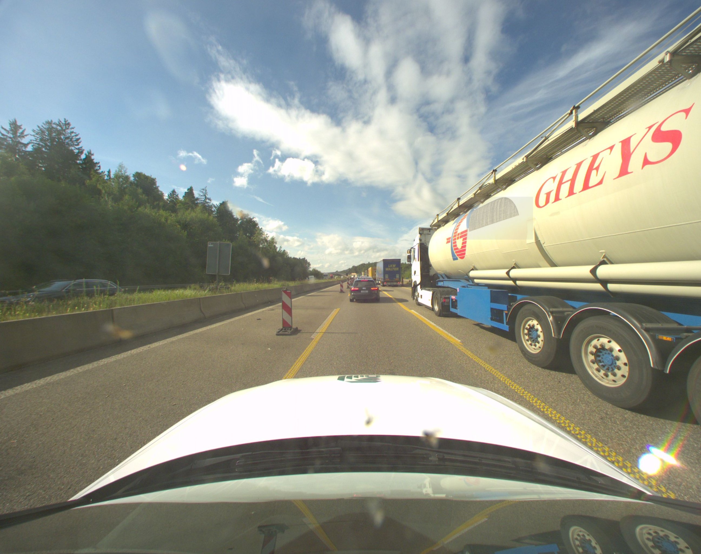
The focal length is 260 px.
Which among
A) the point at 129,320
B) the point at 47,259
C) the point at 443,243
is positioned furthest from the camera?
the point at 47,259

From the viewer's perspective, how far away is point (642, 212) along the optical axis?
270 cm

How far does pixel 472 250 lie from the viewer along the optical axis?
684cm

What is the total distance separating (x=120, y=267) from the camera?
2997 centimetres

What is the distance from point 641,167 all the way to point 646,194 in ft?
0.90

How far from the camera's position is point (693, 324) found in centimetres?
272

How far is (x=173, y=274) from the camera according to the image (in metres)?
40.7

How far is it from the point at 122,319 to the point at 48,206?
88.4 ft

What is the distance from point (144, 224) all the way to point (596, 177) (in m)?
43.4

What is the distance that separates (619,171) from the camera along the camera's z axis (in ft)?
9.32

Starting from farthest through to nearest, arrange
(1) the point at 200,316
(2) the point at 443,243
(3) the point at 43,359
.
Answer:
(1) the point at 200,316
(2) the point at 443,243
(3) the point at 43,359

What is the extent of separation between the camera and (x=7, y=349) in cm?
460

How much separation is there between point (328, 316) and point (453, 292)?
4714mm

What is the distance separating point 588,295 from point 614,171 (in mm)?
1921

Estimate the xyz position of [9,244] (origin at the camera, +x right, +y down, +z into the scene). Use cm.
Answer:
(-2645, -236, 2004)

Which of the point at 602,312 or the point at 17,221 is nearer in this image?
the point at 602,312

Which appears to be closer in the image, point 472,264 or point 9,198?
point 472,264

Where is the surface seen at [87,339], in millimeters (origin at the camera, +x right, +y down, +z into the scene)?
(-5945, 1401, 5828)

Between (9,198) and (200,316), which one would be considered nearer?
(200,316)

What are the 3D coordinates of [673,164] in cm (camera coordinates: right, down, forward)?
(287, -98, 236)

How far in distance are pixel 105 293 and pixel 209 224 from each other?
144ft

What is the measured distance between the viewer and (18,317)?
16.6ft

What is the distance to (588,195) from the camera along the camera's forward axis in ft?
10.6
